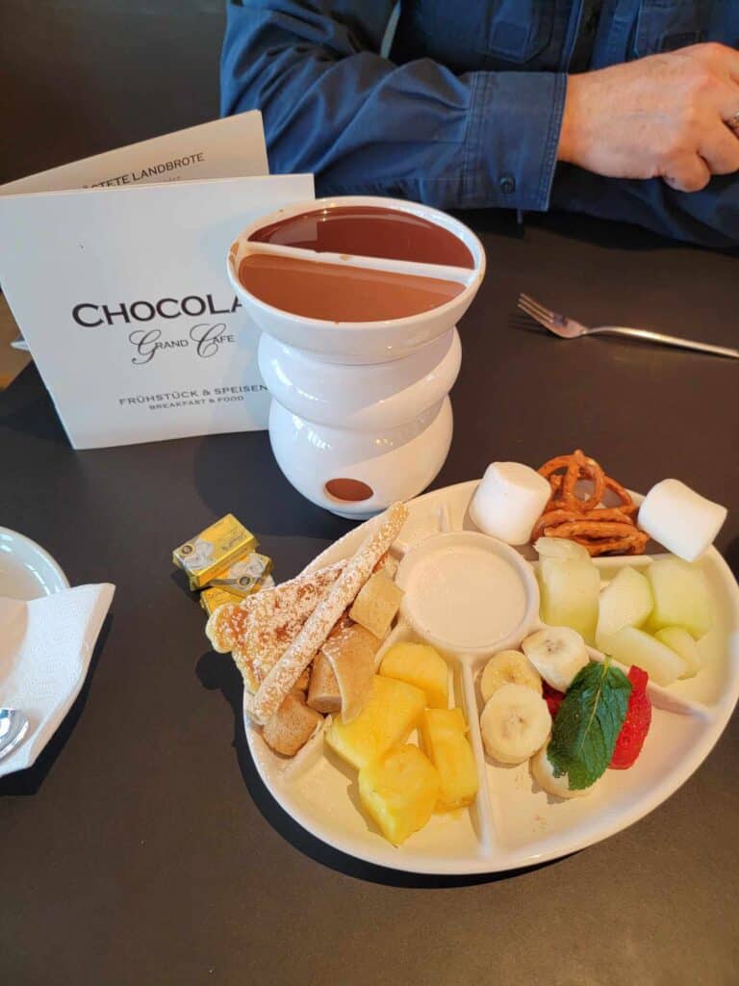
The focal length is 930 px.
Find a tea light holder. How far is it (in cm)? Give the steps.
Pixel: (361, 376)
Endpoints: (358, 519), (367, 196)
Apparent span = √((367 - 358)² + (519 - 196)²) = 323 px
Real span ≈ 13.6 cm
Distance from the camera = focal length · real span / apparent span = 930 · 13.6 / 323 = 39.2 cm
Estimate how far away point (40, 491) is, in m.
0.453
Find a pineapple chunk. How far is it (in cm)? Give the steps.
Pixel: (399, 791)
Endpoints: (394, 844), (405, 745)
Apparent span = √((405 - 394)² + (844 - 745)²) = 100 px
Real span ≈ 3.6 cm
Distance from the camera = focal length · real span / apparent span = 930 · 3.6 / 100 = 33.5 cm
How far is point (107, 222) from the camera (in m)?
0.390
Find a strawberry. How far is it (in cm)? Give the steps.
Pixel: (633, 722)
Endpoints: (624, 769), (643, 670)
Apparent span = √((643 - 624)² + (769 - 670)²) = 101 px
Real span ≈ 3.8 cm
Distance from the camera = focal length · real span / apparent span = 930 · 3.8 / 101 = 35.0 cm
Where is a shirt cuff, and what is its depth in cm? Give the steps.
Pixel: (512, 139)
Endpoints: (499, 207), (525, 72)
Apparent span = √((525 - 499)² + (207 - 72)²) = 137 px
Real span ≈ 8.6 cm
Distance from the camera = focal length · real span / apparent span = 930 · 8.6 / 137 = 58.4 cm
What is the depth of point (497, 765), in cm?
35.9
